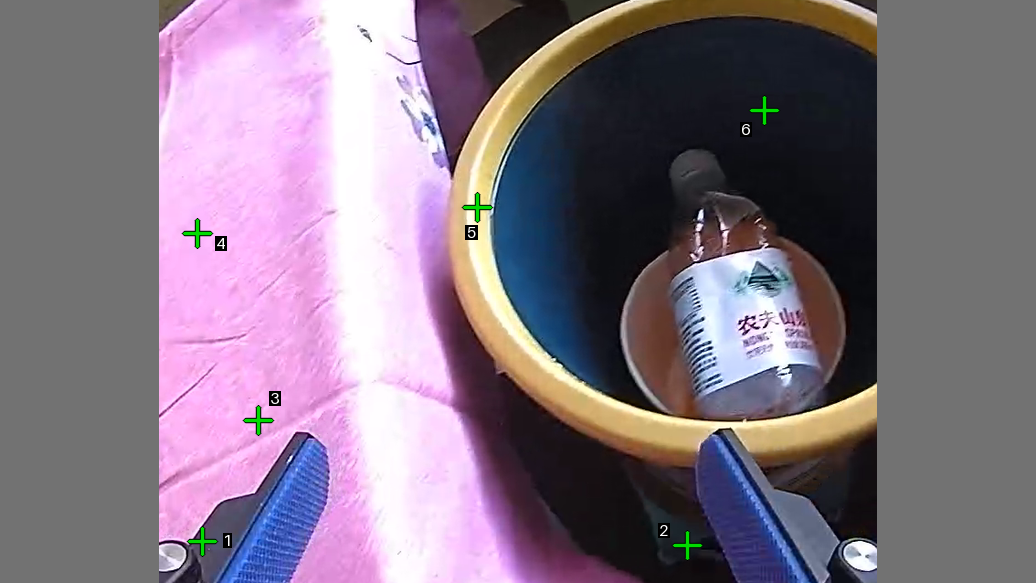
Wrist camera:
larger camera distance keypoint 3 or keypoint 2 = Keypoint 2.
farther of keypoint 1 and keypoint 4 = Keypoint 4.
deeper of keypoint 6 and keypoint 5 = Keypoint 6.
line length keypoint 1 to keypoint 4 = 202 mm.
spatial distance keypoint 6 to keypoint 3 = 287 mm.
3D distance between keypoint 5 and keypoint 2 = 544 mm.
